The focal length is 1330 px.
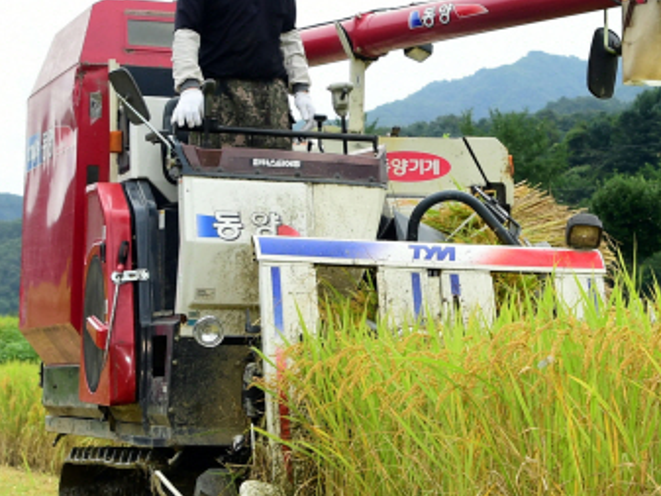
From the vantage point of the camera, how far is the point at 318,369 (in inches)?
203

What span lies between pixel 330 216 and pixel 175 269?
75 centimetres

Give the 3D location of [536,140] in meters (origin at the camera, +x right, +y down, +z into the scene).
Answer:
(6.46, -3.39, 41.37)

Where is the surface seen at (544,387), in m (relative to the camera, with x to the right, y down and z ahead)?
(0.69, 0.45, 4.25)

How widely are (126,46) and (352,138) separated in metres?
1.70

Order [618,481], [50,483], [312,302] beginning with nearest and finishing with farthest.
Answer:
[618,481] < [312,302] < [50,483]

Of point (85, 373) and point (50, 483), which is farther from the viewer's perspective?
point (50, 483)

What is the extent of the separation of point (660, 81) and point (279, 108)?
127 inches

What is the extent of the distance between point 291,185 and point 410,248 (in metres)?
0.66

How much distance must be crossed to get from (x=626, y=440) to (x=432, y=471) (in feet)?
3.43

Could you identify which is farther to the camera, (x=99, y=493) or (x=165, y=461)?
(x=99, y=493)

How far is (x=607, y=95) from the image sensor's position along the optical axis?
9.38 m

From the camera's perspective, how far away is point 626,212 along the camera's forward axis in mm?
28334

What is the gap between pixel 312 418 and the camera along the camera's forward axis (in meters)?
5.20

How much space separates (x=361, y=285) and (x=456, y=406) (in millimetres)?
1474

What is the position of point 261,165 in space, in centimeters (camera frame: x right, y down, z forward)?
(-31, -38, 607)

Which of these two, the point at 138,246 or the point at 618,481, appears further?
the point at 138,246

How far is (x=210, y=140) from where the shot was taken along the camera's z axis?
20.9 ft

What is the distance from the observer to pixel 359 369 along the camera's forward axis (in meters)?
4.87

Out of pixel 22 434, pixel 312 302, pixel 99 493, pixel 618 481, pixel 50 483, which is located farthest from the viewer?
pixel 22 434

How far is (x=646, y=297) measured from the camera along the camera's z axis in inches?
186

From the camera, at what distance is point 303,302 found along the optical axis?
220 inches

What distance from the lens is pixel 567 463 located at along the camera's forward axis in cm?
405
